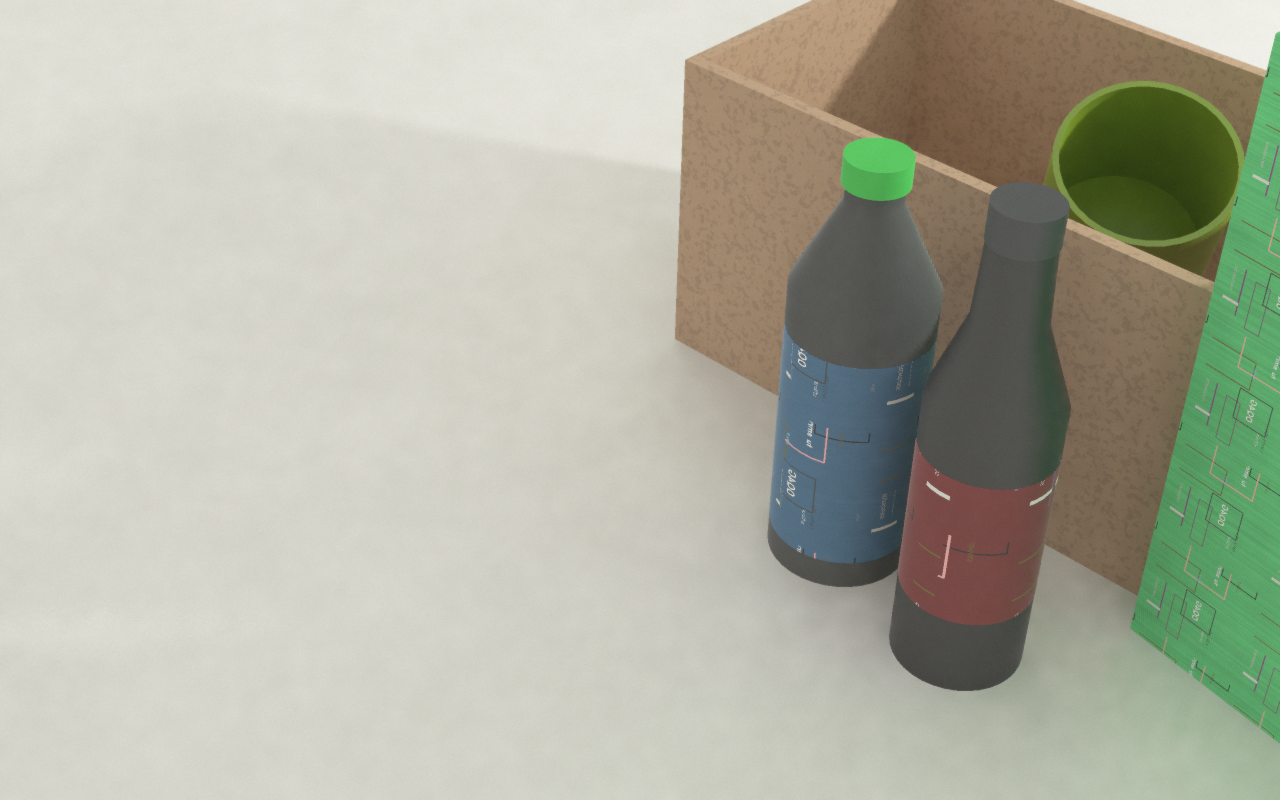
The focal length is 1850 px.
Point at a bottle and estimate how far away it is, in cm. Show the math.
Location: (986, 459)
Endpoints: (918, 424), (1063, 448)
Apparent span = √((1063 − 918)² + (448 − 424)²) = 147 px
Physical span ≈ 5.8 cm
Distance from the camera = focal length × physical span ÷ apparent span = 1850 × 5.8 ÷ 147 = 73.0 cm
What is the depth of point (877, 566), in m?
0.863
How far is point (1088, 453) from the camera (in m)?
0.848
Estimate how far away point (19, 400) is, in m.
0.969
